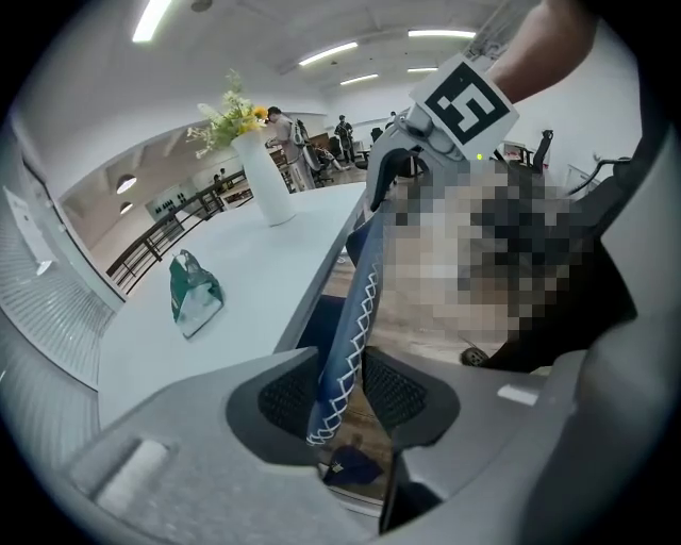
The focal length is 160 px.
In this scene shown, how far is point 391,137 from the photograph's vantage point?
15.1cm

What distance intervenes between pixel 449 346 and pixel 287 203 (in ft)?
3.322

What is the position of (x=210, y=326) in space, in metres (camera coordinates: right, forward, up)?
(-0.204, 0.204, -0.089)

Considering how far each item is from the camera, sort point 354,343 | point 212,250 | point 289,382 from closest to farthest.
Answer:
point 289,382 → point 354,343 → point 212,250

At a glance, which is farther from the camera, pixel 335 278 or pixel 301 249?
pixel 335 278

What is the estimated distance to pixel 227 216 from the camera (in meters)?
0.700

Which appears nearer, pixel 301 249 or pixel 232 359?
pixel 232 359

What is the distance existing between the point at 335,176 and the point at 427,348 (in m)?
4.290

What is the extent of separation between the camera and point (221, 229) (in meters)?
0.558

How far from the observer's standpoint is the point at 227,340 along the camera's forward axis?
0.594ft

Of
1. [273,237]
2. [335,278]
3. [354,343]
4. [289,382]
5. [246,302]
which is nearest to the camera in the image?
[289,382]

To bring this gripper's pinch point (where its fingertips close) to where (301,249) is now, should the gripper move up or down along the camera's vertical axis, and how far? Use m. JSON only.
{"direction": "up", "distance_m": 0.091}

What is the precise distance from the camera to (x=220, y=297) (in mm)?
231

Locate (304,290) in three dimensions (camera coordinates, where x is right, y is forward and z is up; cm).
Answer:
(-4.9, 21.8, -2.8)

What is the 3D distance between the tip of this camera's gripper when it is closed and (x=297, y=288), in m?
0.135

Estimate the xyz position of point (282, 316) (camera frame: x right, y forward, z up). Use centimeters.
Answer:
(-7.3, 19.3, -6.0)

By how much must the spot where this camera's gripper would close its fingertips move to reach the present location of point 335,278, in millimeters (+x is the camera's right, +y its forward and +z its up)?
(-46, 1194, -17)

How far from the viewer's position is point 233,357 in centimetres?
16.1

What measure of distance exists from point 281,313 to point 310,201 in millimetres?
406

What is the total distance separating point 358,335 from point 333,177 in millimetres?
4466

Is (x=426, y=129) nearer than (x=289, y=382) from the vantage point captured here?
No

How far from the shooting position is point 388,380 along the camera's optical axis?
0.068 metres

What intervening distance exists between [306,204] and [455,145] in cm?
43.2

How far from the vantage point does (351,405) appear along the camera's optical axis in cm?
65.7

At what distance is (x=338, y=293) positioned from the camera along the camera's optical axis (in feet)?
3.908

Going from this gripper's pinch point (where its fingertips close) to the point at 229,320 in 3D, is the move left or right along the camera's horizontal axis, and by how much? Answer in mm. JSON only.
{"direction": "left", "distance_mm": 172}

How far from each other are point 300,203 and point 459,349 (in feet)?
3.408
